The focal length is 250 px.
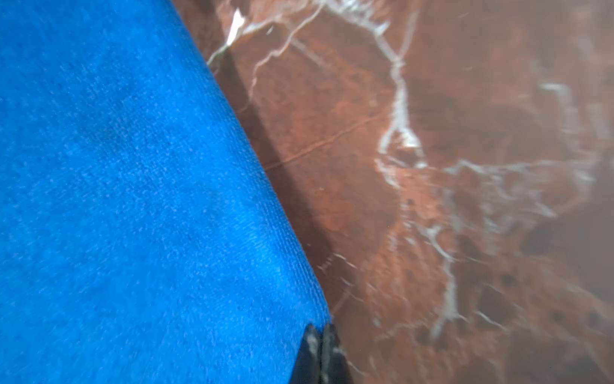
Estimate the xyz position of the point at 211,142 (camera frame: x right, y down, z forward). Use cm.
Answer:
(-3.8, -1.8, 10.1)

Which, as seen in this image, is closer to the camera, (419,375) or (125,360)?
(125,360)

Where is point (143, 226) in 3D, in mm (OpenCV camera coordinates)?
(-62, 12, 100)

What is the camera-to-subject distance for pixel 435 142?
11.6cm

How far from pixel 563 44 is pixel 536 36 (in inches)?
0.65

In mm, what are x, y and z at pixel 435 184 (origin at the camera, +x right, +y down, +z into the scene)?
(61, -3, 117)

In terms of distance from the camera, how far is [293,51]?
0.348 ft

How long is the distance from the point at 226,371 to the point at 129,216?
69mm

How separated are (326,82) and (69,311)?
13.0 centimetres

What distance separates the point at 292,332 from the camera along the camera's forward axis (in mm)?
106

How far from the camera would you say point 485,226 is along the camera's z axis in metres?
0.122

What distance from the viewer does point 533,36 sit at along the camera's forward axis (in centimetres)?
12.0

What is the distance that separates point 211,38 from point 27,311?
0.384ft

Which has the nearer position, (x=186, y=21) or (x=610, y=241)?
(x=186, y=21)

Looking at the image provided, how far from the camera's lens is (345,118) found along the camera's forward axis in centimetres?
11.0

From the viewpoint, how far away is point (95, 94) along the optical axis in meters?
0.097

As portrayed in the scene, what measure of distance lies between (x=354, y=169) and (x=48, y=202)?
0.117 metres

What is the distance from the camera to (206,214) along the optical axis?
10.2cm

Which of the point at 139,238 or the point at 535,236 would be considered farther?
the point at 535,236

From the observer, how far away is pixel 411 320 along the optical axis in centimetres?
11.9

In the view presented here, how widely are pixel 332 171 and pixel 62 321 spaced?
11.6 centimetres
